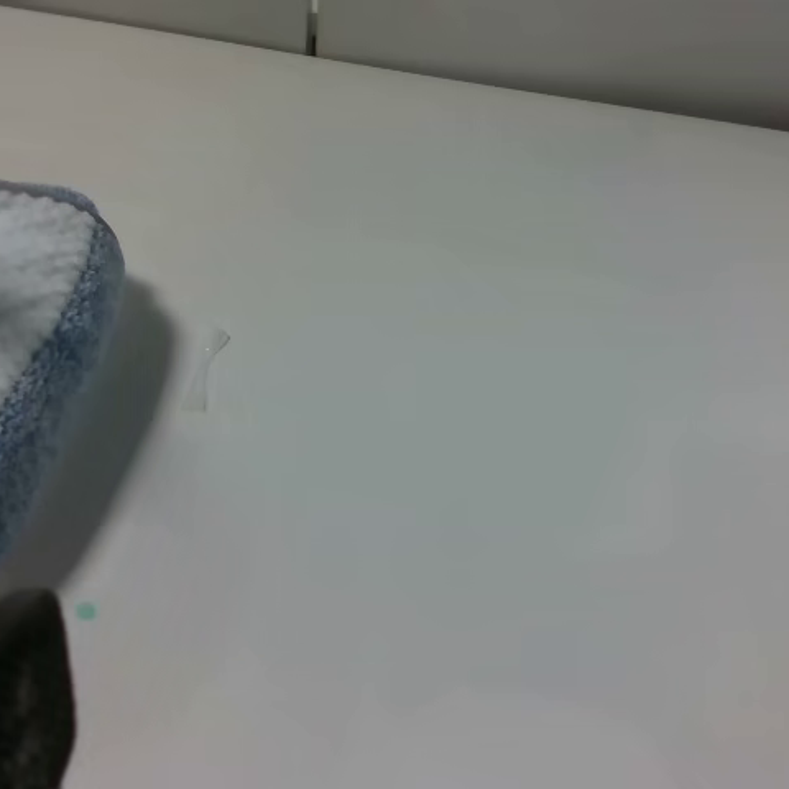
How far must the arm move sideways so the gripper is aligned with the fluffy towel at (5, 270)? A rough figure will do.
0.16 meters to the left

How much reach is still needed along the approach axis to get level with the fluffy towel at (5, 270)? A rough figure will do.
0.30 meters

